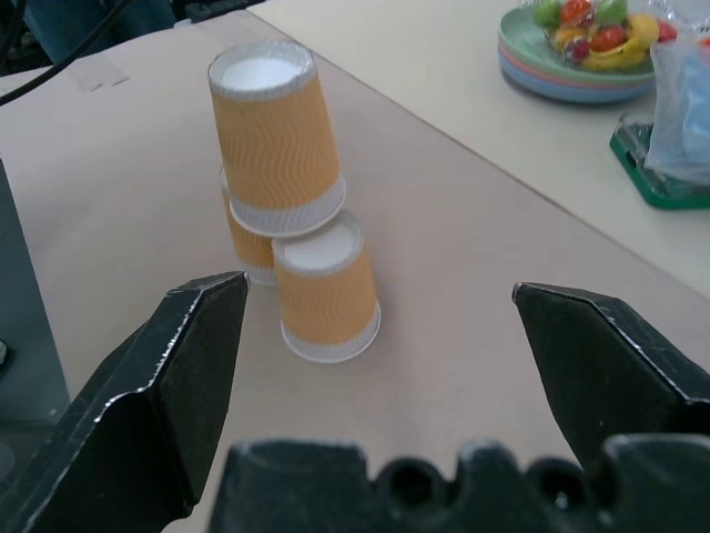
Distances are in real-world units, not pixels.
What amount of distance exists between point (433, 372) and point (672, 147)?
0.255 m

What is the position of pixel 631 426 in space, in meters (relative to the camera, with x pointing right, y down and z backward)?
(0.042, 0.024, -0.065)

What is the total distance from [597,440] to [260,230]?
0.200 m

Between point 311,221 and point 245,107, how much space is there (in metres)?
0.069

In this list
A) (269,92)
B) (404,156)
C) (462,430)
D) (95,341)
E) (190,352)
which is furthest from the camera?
(404,156)

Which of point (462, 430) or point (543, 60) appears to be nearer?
point (462, 430)

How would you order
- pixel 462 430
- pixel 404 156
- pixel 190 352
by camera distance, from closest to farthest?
1. pixel 190 352
2. pixel 462 430
3. pixel 404 156

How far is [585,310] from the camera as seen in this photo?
7.6 centimetres

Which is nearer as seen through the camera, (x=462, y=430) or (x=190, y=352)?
(x=190, y=352)

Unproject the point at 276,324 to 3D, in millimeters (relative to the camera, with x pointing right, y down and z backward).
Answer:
(-50, 41, -305)

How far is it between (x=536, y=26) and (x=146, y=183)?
1.515ft

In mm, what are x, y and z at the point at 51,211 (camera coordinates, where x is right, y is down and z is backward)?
(-275, -49, -403)

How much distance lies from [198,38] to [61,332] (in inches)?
20.29

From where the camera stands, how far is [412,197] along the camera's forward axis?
389 millimetres

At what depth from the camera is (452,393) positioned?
0.268 meters

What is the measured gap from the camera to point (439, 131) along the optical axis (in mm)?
455

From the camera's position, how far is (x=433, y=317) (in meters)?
0.305

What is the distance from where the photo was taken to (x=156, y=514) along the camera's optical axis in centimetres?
6.4

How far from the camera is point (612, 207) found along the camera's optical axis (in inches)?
14.52

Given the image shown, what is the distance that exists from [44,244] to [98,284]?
80 millimetres

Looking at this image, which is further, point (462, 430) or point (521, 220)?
point (521, 220)

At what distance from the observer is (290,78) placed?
0.662ft

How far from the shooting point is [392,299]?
1.036ft
